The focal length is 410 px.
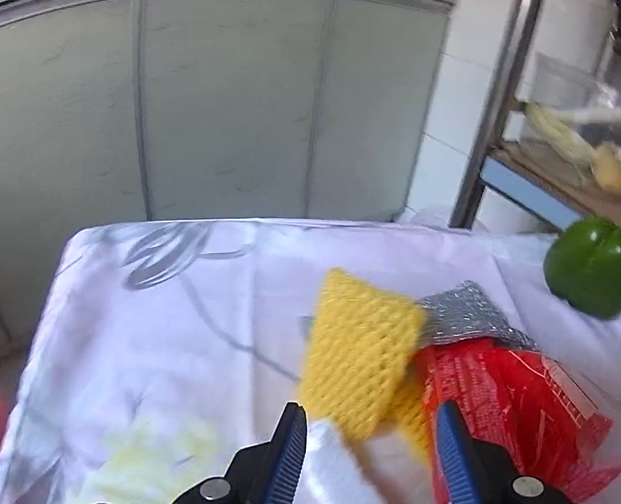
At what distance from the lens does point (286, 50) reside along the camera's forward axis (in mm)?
773

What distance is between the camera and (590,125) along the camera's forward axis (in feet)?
1.54

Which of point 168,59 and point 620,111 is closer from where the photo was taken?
point 620,111

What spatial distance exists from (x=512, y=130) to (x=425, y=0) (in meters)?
0.56

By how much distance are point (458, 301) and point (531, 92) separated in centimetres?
38.5

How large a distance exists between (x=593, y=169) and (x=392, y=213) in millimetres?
804

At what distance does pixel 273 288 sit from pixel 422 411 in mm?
140

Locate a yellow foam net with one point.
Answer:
[358,351]

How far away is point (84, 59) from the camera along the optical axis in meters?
0.56

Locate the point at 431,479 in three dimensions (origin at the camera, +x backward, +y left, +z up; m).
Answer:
(-0.180, -0.061, -0.118)

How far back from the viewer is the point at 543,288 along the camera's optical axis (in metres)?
0.32

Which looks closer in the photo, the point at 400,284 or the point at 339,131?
the point at 400,284

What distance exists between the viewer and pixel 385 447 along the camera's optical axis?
7.81 inches

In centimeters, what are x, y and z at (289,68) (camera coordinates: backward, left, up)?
(-80.1, 5.5, 39.0)

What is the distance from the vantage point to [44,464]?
0.539ft

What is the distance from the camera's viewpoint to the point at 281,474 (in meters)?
0.08

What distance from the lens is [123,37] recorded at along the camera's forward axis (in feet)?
1.92

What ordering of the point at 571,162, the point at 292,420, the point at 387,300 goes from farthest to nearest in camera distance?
the point at 571,162 > the point at 387,300 > the point at 292,420
